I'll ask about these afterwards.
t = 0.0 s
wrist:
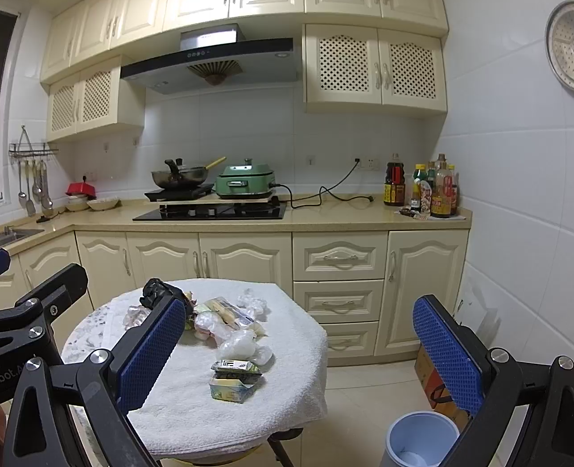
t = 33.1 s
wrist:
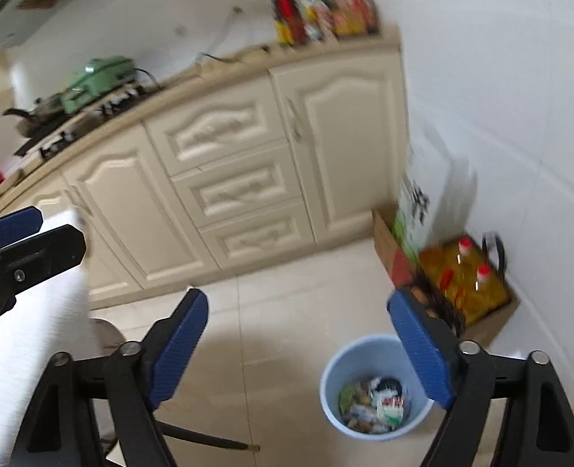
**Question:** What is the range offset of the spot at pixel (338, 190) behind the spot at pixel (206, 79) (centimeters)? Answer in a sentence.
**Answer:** The extra depth of the spot at pixel (338, 190) over the spot at pixel (206, 79) is 29.8 cm.

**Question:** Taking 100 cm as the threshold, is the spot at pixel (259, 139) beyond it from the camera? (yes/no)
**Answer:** no

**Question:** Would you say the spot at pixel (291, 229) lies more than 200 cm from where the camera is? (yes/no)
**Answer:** no

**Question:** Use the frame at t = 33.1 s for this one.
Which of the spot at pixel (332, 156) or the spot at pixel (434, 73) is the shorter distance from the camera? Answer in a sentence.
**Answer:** The spot at pixel (332, 156) and the spot at pixel (434, 73) differ in depth, and the closer of them is the spot at pixel (434, 73).

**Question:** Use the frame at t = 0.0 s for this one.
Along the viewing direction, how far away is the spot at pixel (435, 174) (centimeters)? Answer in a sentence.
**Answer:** The photo places the spot at pixel (435, 174) at a depth of 110.6 cm.

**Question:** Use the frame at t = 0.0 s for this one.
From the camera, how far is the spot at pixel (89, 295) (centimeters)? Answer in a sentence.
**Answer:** The spot at pixel (89, 295) is at a depth of 125.3 cm.

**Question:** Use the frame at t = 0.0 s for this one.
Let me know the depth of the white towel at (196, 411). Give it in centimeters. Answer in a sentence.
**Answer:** The camera sees the white towel at (196, 411) at a depth of 30.6 cm.

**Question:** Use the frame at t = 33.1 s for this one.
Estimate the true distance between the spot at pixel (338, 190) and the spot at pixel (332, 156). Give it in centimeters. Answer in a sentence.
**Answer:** The spot at pixel (332, 156) lies at a distance from the spot at pixel (338, 190) of about 13.6 cm.

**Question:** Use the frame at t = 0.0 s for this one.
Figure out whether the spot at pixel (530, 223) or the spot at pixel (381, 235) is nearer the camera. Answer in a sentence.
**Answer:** Of the spot at pixel (381, 235) and the spot at pixel (530, 223), the lower depth value goes to the spot at pixel (530, 223).

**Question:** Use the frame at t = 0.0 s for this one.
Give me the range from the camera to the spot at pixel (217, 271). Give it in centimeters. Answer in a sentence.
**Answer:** The spot at pixel (217, 271) appears at a camera distance of 114.3 cm.

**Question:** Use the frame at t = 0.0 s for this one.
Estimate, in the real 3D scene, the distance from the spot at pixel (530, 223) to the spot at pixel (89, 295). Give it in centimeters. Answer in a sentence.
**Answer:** A straight line from the spot at pixel (530, 223) to the spot at pixel (89, 295) would be 205.1 cm long.

